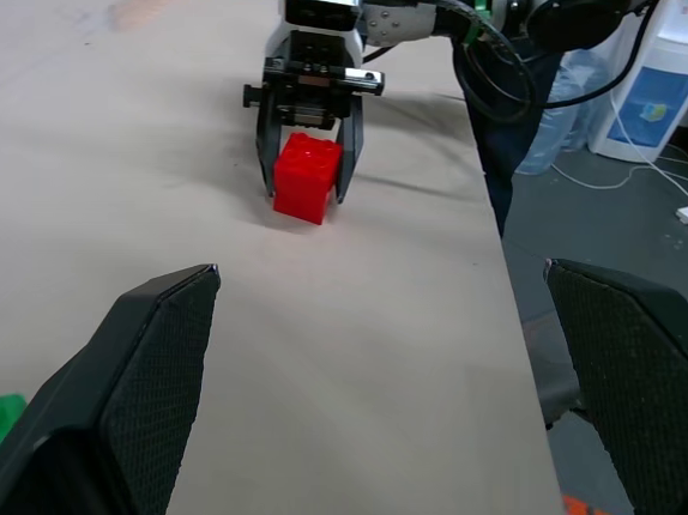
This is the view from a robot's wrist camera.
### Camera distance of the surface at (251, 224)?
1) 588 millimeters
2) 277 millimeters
2)

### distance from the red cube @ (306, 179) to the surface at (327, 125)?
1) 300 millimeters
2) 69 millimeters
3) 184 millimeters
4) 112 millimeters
2)

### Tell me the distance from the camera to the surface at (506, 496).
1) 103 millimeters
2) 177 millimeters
2)

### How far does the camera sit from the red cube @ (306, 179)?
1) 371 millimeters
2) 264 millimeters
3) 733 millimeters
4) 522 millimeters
2)

